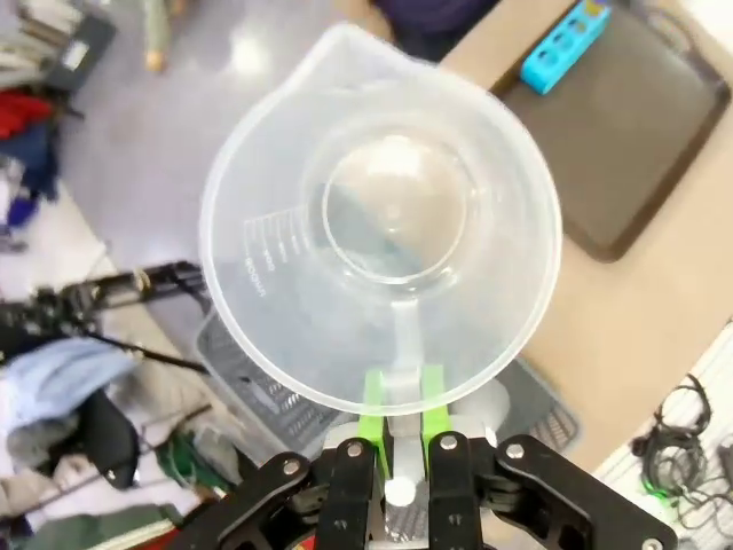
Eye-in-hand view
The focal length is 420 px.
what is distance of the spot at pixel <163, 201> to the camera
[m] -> 1.80
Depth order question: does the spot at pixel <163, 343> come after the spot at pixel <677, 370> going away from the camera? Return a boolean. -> true
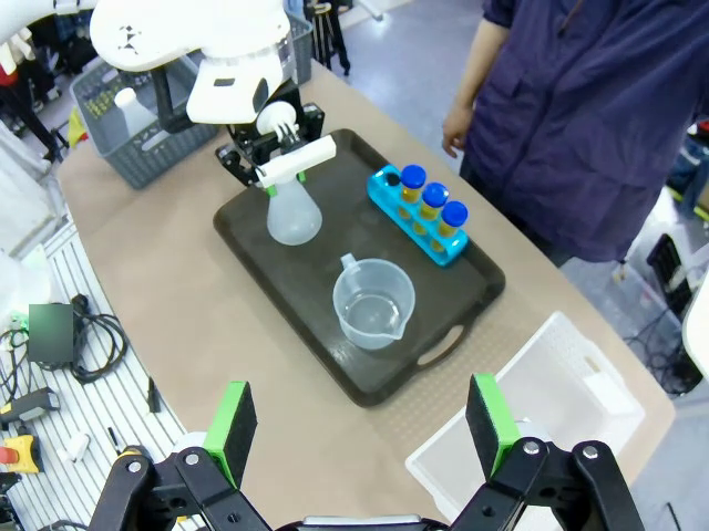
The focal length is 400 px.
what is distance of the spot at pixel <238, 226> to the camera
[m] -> 0.63
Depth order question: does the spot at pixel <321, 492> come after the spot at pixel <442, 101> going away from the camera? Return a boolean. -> false
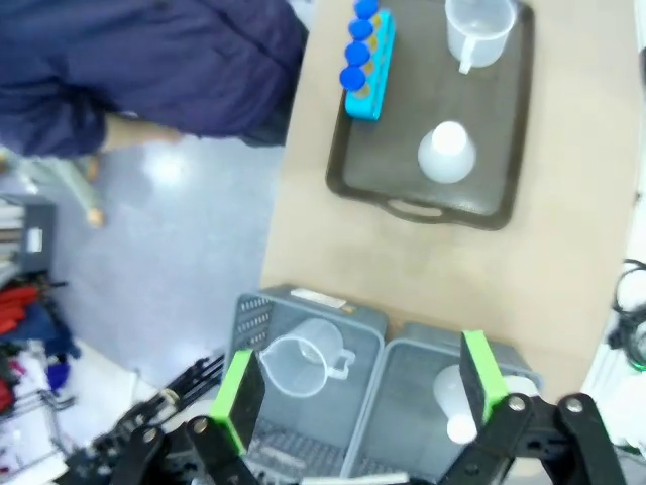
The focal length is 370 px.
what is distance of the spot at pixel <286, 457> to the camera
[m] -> 0.57
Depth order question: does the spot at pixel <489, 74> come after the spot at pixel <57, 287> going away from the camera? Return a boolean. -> false
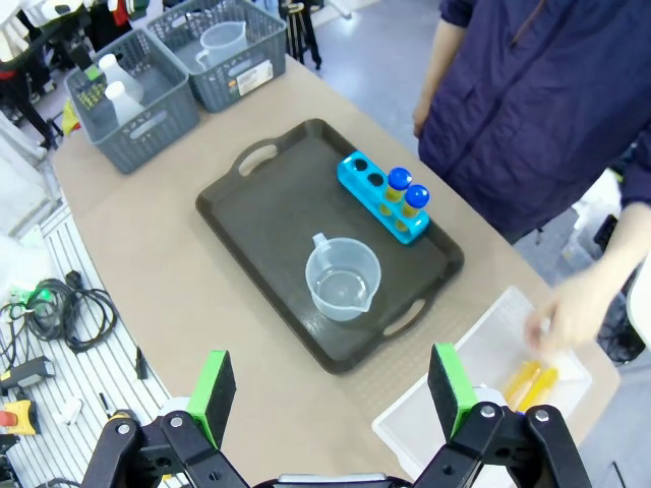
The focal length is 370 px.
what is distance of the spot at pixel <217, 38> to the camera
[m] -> 0.69
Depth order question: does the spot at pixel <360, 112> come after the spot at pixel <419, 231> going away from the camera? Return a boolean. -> true
